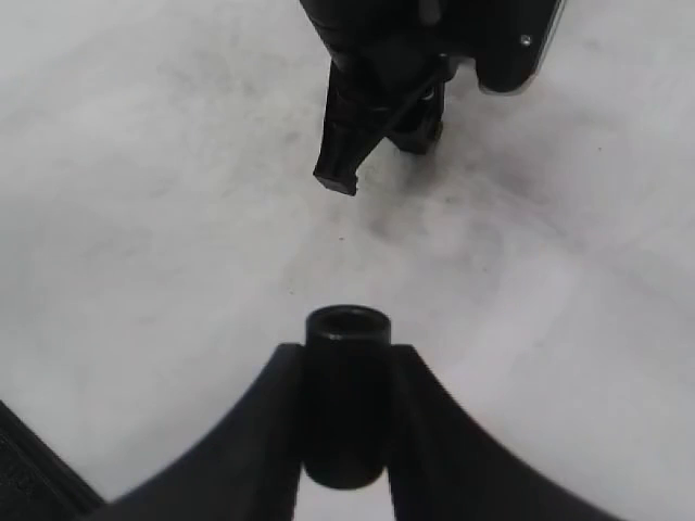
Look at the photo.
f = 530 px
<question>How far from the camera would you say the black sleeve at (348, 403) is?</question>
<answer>10.4 cm.</answer>
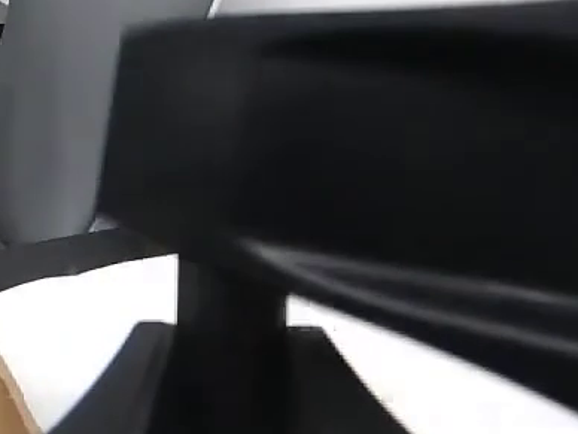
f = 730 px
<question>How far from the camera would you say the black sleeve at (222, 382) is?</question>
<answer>10.5 cm.</answer>
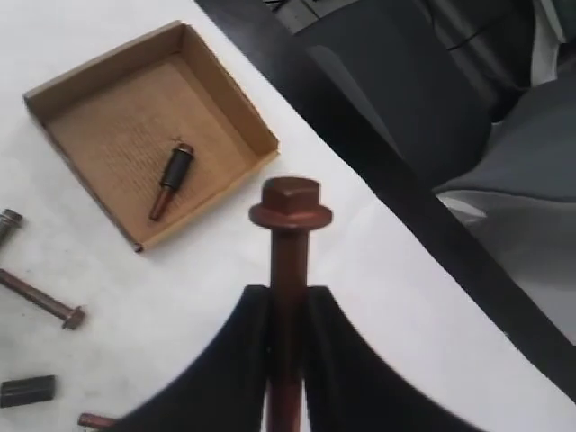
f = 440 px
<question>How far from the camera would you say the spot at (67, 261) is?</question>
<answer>36.0 cm.</answer>
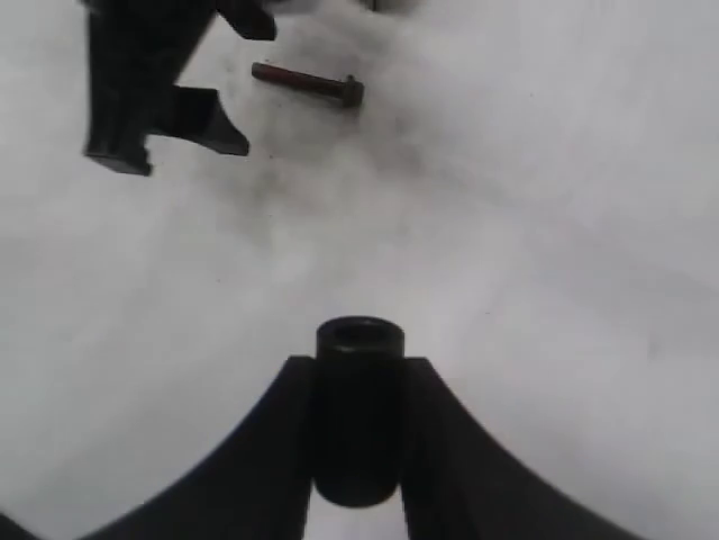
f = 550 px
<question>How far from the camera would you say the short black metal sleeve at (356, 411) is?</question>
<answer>10.4 cm.</answer>
